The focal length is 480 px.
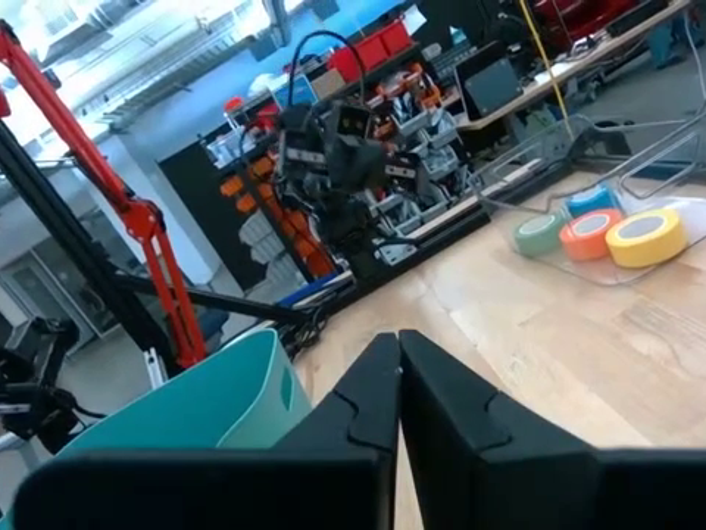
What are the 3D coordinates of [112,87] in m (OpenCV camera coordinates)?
(-2.201, -1.621, 4.314)

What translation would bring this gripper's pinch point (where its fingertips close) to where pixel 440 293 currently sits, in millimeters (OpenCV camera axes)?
(105, 18, 518)

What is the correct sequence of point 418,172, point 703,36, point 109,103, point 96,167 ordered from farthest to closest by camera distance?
point 109,103, point 703,36, point 418,172, point 96,167

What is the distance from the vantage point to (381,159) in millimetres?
558

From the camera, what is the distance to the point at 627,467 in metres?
0.034

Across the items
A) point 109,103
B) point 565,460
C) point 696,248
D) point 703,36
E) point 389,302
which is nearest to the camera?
point 565,460

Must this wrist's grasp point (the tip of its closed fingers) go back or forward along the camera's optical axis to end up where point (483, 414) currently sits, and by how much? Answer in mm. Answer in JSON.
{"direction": "back", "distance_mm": 43}

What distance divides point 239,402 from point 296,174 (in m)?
0.272

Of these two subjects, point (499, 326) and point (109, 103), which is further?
point (109, 103)

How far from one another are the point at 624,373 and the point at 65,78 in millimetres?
4818

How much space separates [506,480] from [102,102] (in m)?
5.229

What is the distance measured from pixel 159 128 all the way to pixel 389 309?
476.5 cm

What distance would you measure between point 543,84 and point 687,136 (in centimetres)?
212.2

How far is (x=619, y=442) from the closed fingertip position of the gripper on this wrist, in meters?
0.258

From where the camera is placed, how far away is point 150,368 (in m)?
0.748

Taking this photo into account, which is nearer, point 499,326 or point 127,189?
point 499,326

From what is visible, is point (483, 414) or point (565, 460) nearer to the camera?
point (565, 460)

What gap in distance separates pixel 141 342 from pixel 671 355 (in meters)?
0.703

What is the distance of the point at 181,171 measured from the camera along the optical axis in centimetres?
472.3

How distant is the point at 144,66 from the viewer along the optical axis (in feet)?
14.107

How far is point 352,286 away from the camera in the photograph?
2.603 ft

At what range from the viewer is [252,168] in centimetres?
289.3

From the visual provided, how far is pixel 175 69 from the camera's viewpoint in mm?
4454

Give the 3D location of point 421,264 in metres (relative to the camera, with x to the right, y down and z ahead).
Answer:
(0.109, -0.001, 0.767)

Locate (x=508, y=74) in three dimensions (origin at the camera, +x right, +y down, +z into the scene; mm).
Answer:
(738, -908, 2271)

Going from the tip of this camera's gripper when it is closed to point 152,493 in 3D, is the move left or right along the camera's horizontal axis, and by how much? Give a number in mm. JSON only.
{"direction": "left", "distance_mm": 25}

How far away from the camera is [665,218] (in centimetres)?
43.4
